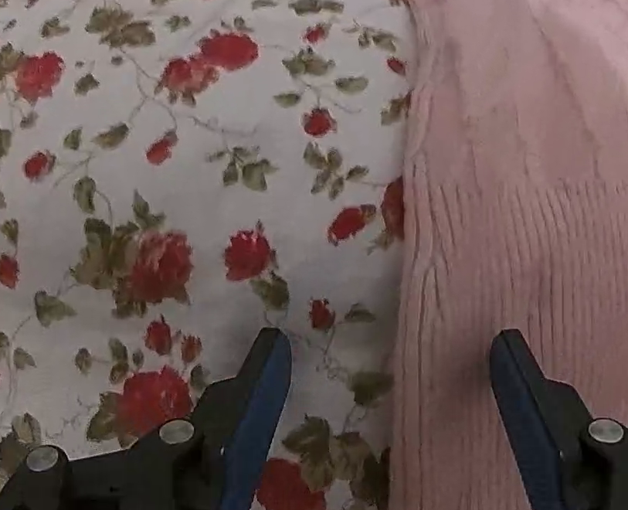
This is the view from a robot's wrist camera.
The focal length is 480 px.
Query: What's the camera depth reading for point (106, 229)?
A: 12.4 cm
B: 6.1 cm
Result: A
Query: Straight-line distance, point (546, 85) to point (306, 277)?
A: 22.5 cm
B: 48.3 cm
C: 10.5 cm
D: 103.6 cm
Result: C
Query: How far away does point (216, 196) sit from the point where this was shot?
A: 12.6 cm
B: 26.8 cm
Result: A
Query: How far is point (216, 196) located from point (499, 113)?
A: 15.8 cm
B: 4.8 cm
C: 8.7 cm
D: 2.7 cm
Result: C
